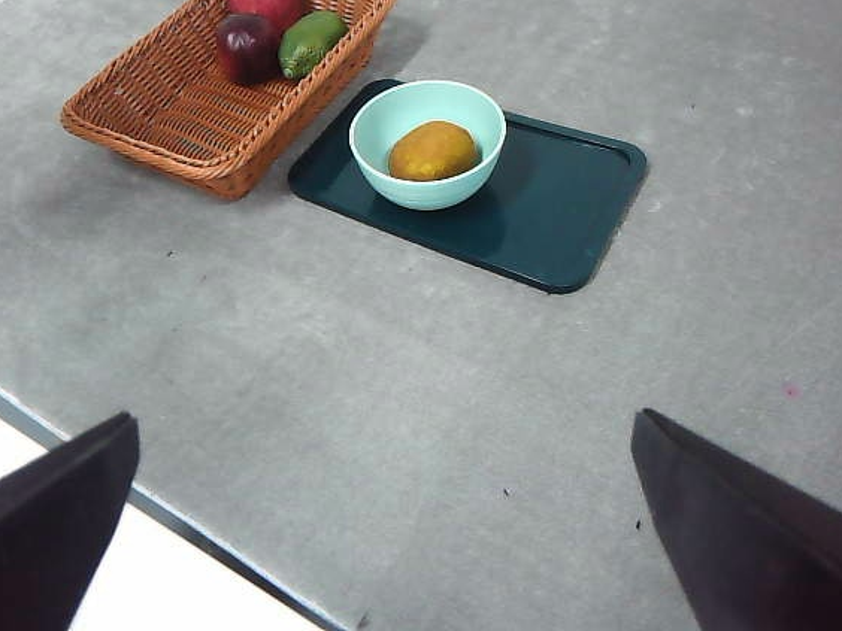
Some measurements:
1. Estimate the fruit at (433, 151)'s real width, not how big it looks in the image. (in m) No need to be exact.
0.07 m
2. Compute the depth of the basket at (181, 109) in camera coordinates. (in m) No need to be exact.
0.65 m
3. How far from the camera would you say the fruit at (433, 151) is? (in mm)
518 mm
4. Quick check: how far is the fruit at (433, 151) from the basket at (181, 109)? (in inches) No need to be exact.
11 in
